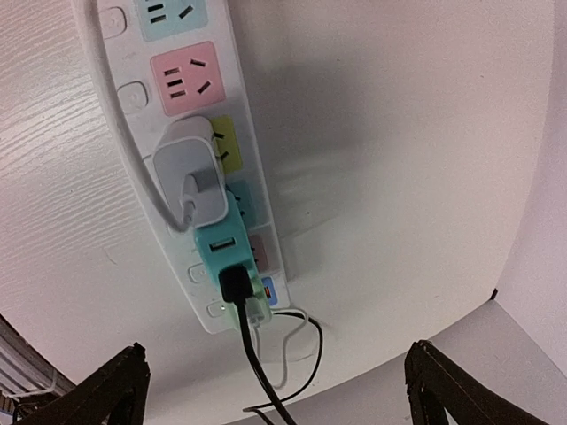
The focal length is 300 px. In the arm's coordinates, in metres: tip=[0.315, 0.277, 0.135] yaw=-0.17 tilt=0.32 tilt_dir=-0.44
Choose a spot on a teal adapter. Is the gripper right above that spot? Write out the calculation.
Teal adapter: pixel (229, 259)
Spot straight below the gripper: (231, 250)
Error right in the image ≈ -0.002 m
Error up in the image ≈ -0.005 m
Image right, in the arm's axes = (cos(yaw), sin(yaw)) = (cos(-0.17), sin(-0.17)) = (0.986, -0.169)
Image up, in the arm's axes = (-sin(yaw), cos(yaw)) = (0.169, 0.986)
Move = error right * image right + error up * image up = -0.002 * (0.986, -0.169) + (-0.005) * (0.169, 0.986) = (-0.003, -0.005) m
Goal = tip + move = (0.315, 0.277) + (-0.003, -0.005) = (0.312, 0.272) m
Length of the move = sqrt((-0.003)^2 + (-0.005)^2) = 0.006 m
Lined up (within 0.02 m)? 0.006 < 0.02, so yes
